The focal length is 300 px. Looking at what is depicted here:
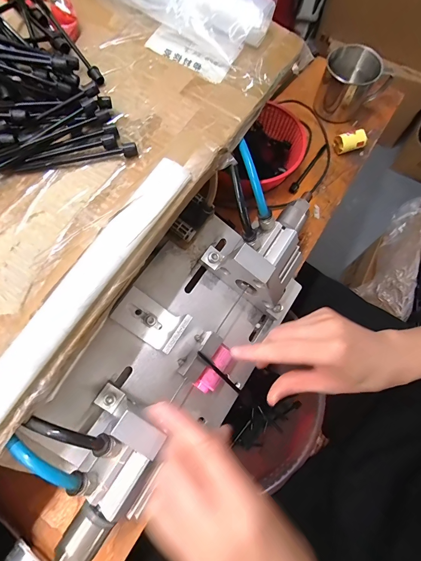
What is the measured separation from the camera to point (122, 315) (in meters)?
0.284

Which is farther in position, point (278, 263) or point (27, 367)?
point (278, 263)

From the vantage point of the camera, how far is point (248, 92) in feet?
0.905

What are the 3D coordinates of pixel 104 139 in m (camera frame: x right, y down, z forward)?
(-0.087, -0.115, 0.242)

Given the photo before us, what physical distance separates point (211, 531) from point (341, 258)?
1.564 m

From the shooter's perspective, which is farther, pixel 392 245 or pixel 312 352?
pixel 392 245

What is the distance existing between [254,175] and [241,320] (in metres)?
0.151

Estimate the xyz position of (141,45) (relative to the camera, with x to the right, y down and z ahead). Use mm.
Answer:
(-66, -227, 286)

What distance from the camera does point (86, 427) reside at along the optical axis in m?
0.267

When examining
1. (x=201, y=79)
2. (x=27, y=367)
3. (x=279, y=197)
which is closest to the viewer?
(x=27, y=367)

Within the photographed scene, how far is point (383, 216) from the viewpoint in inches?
55.49

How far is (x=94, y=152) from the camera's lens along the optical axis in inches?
9.81

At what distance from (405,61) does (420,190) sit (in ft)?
1.716

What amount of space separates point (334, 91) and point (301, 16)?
5.268ft

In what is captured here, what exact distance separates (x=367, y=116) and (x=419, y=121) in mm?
1008

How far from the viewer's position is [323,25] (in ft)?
4.614

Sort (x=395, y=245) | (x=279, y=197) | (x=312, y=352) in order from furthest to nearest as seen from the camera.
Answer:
(x=395, y=245) > (x=279, y=197) > (x=312, y=352)

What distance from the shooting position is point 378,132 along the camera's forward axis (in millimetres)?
448

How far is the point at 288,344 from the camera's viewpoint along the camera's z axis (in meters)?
0.235

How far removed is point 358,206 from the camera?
1.425m

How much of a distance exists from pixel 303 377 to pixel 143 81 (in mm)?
302

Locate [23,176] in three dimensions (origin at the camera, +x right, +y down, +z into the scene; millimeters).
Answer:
(-154, -86, 243)
